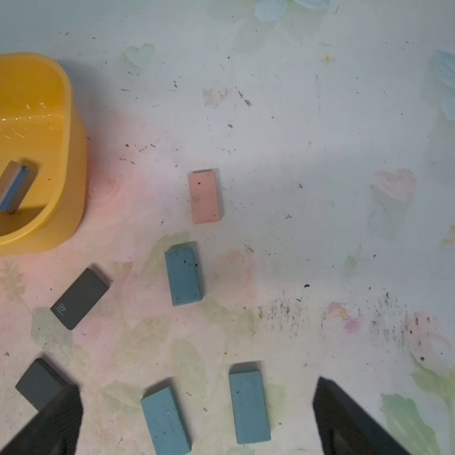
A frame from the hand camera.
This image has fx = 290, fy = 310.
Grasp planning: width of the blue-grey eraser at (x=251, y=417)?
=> 1.0 in.
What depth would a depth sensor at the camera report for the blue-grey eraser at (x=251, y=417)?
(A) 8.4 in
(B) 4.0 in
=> A
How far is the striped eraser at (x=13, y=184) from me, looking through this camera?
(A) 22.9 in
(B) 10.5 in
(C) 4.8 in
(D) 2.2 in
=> B
